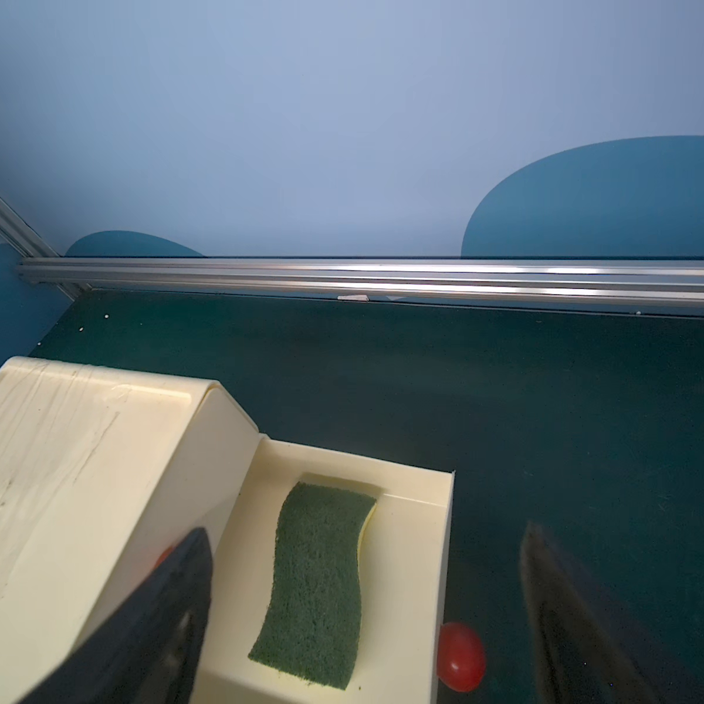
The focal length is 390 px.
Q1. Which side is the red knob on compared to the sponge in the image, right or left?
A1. right

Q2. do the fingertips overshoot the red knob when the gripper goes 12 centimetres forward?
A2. yes

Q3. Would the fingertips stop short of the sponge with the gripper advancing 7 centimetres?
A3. yes

